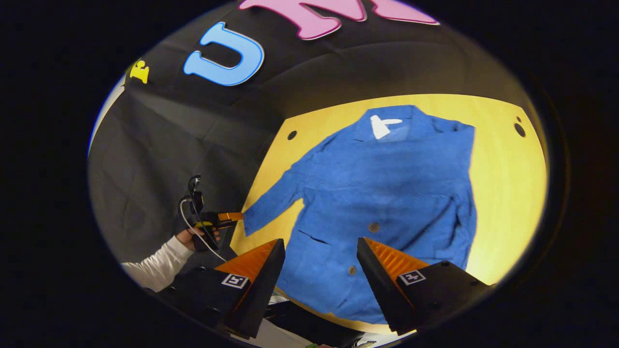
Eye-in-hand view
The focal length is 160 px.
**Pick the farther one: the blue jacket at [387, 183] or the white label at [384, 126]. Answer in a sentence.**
Seen from the camera, of the blue jacket at [387, 183] and the white label at [384, 126] the further one is the white label.

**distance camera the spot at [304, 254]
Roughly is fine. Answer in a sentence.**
The camera is separated from the spot at [304, 254] by 13 inches.

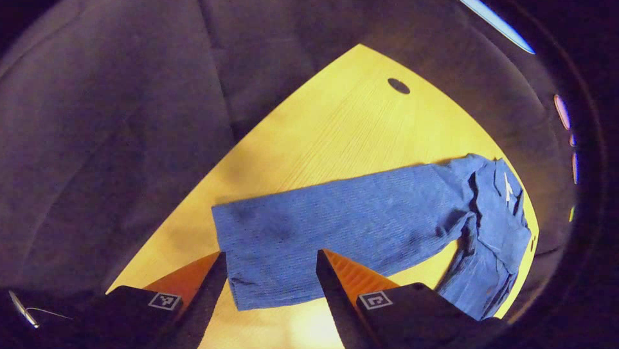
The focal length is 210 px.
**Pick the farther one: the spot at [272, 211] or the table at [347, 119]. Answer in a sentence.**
Seen from the camera, of the spot at [272, 211] and the table at [347, 119] the further one is the table at [347, 119].

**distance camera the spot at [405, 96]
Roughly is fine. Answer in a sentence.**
The camera is separated from the spot at [405, 96] by 15 inches.

